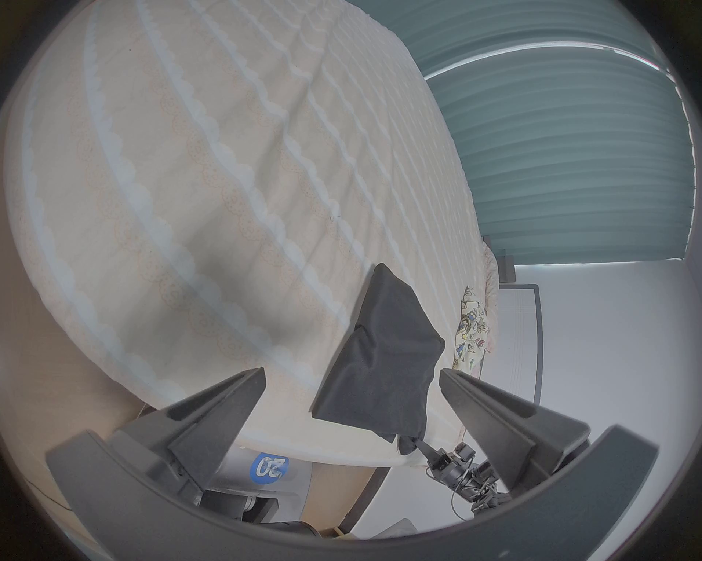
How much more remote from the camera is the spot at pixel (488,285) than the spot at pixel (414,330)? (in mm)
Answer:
840
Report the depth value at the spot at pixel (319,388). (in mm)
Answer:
182
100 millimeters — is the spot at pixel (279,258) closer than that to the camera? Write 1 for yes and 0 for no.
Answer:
0
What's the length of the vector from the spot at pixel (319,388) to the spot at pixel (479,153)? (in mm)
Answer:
1714
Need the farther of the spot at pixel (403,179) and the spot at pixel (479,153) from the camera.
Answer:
spot at pixel (479,153)
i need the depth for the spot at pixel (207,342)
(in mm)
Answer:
113
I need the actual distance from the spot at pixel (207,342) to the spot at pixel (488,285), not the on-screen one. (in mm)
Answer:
1436
